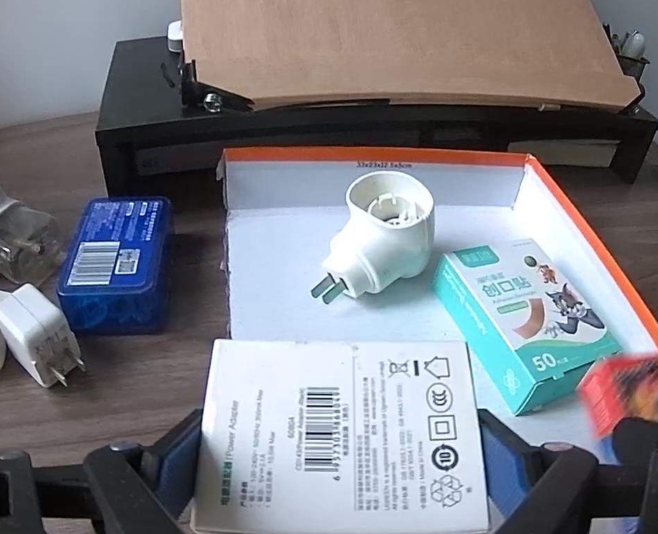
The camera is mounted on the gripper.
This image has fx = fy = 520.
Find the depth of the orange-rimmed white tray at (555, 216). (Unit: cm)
34.6 cm
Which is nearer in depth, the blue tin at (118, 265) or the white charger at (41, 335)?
the white charger
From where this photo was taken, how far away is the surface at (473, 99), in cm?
35.0 cm
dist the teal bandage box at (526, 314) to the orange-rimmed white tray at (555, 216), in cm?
11.4 cm
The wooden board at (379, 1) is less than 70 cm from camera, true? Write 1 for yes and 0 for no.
1
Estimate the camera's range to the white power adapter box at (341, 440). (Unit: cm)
12.7 cm
